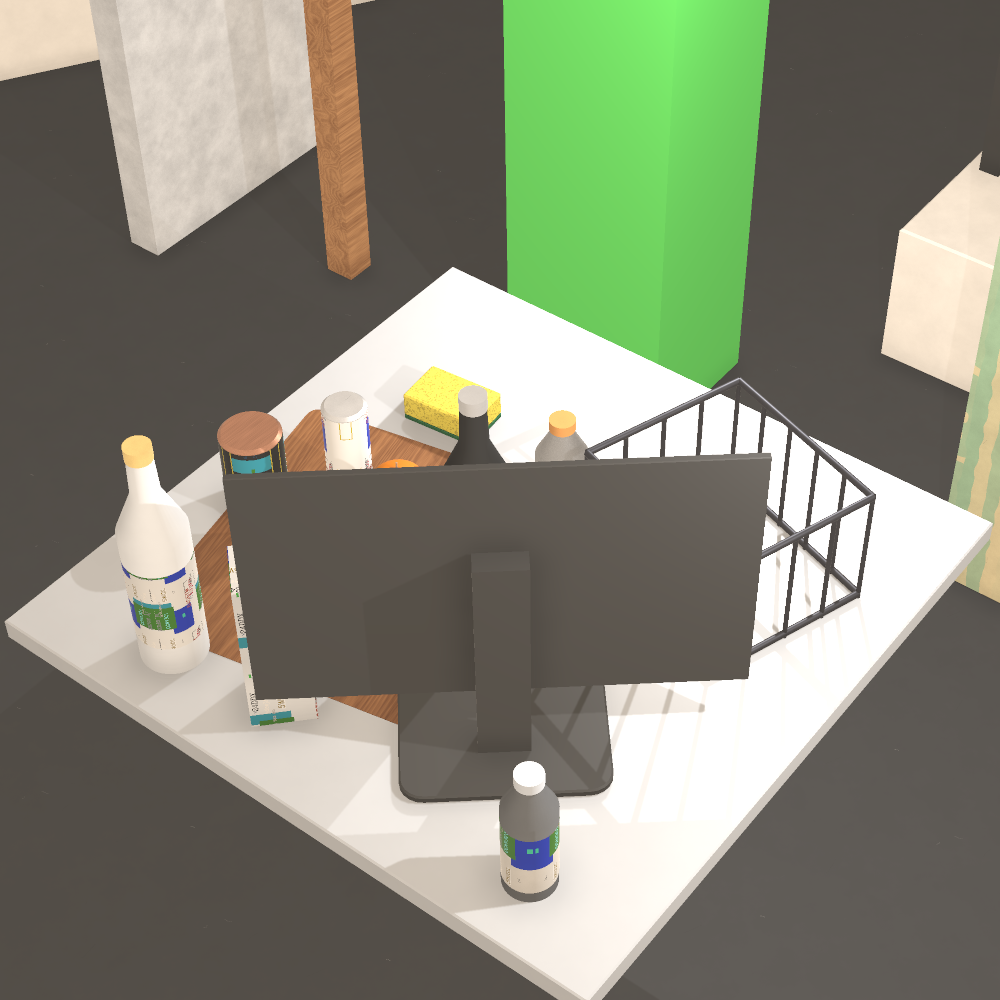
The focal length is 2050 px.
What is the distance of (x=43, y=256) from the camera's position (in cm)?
401.8

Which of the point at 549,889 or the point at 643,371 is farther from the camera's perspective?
the point at 643,371

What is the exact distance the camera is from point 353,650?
203.0 cm

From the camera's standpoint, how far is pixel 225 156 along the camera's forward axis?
4.045 meters

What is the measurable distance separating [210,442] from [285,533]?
5.735 ft

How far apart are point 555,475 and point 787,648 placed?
18.52 inches

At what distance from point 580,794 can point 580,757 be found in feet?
0.143

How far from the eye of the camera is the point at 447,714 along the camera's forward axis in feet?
7.043

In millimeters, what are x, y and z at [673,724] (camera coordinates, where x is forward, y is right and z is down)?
(2146, 182, 235)

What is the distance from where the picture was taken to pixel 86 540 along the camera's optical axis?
3.456 meters

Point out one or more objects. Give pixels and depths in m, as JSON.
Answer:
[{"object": "can", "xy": [346, 431], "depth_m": 2.306}, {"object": "bottle", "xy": [529, 835], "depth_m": 1.914}]

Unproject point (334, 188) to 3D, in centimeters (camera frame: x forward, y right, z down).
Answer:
(381.1, -30.8, -58.0)

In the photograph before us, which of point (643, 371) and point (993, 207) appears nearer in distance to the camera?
point (643, 371)

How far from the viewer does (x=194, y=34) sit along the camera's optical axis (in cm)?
381.8

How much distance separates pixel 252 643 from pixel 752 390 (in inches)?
25.40

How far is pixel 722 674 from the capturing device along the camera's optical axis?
2079 millimetres

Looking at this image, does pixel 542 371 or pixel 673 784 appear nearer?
pixel 673 784

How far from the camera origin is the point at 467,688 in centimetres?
207.8
